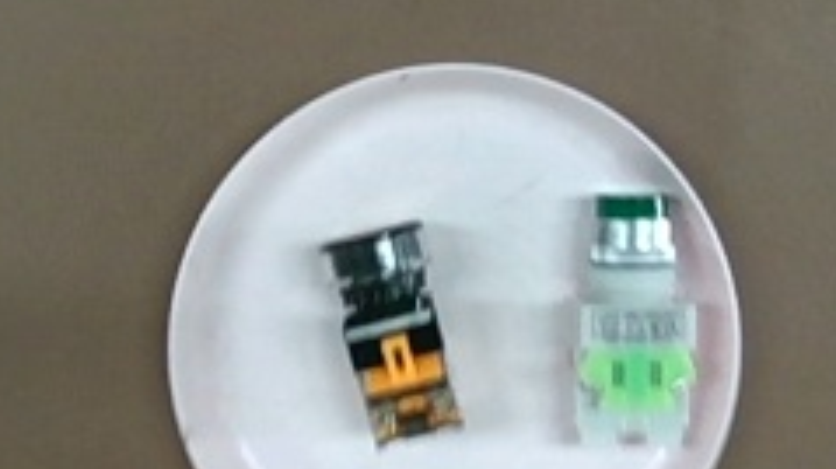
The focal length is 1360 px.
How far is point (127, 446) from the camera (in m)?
0.459
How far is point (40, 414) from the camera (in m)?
0.457
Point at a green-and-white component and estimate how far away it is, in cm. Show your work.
Location: (638, 327)
Endpoints: (636, 194), (636, 442)
Apparent span = 442 - 194 = 248 px
Real span ≈ 8.1 cm
Distance from the camera = focal length * real span / apparent span = 1360 * 8.1 / 248 = 44.4 cm
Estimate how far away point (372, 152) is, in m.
0.445
